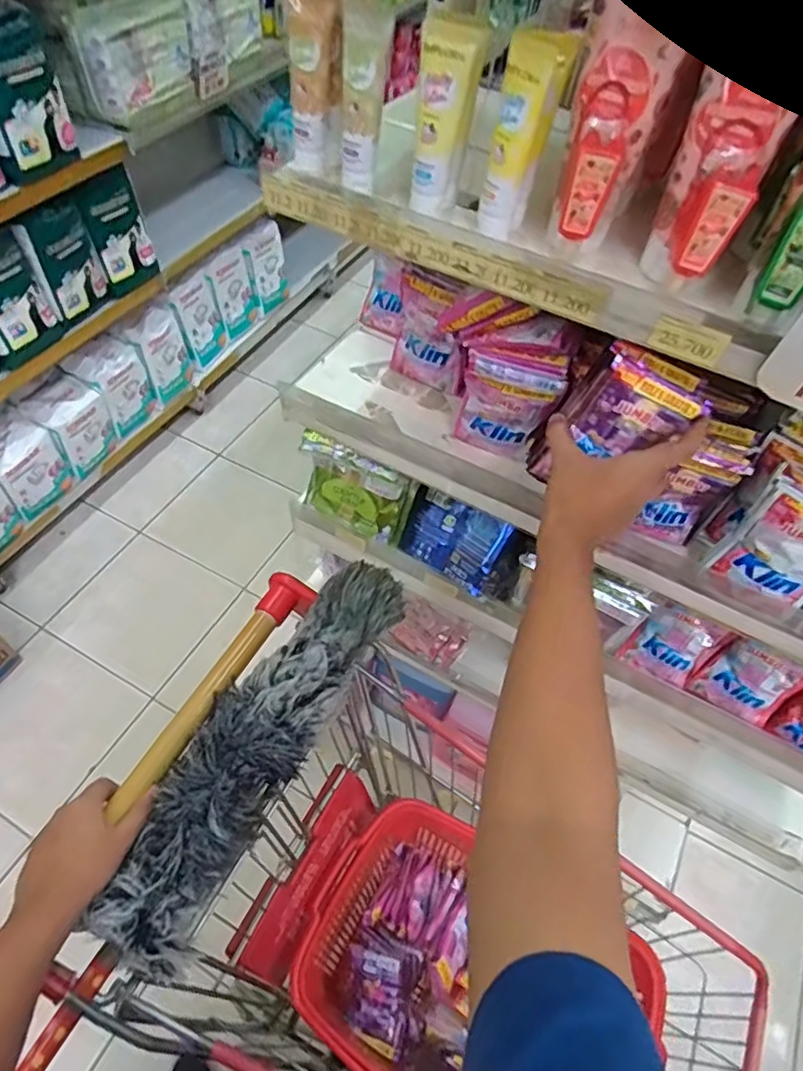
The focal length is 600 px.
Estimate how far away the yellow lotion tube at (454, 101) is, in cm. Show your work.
Opposite edges: (462, 14), (422, 214)
Physical size ~ 15.8 cm
Size in pixels = sqrt((462 - 422)**2 + (214 - 14)**2) = 204 px
Distance from the camera = focal length * physical size / size in pixels = 600 * 15.8 / 204 = 46.5 cm
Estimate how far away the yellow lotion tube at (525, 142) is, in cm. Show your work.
Opposite edges: (550, 30), (482, 233)
Physical size ~ 16.1 cm
Size in pixels = sqrt((550 - 482)**2 + (233 - 30)**2) = 214 px
Distance from the camera = focal length * physical size / size in pixels = 600 * 16.1 / 214 = 45.1 cm
